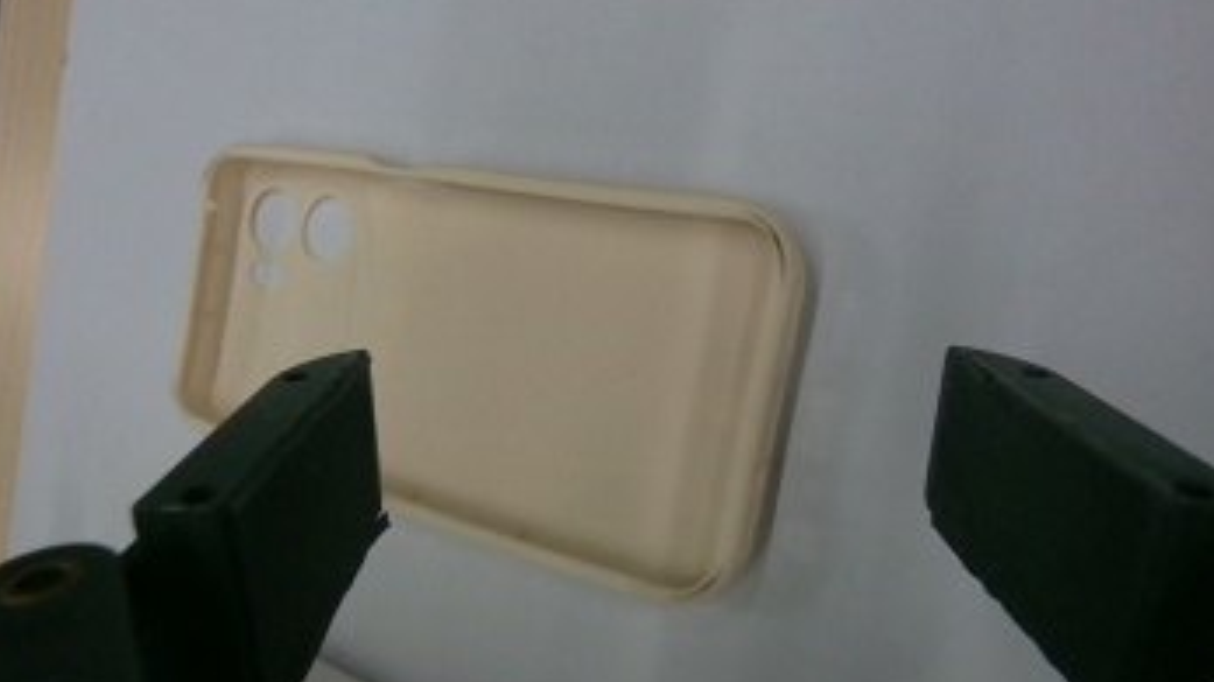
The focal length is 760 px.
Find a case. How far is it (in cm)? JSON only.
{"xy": [572, 313], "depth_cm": 17.1}
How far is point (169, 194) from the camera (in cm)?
23.9
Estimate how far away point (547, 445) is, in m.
0.17
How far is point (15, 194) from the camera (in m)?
0.32
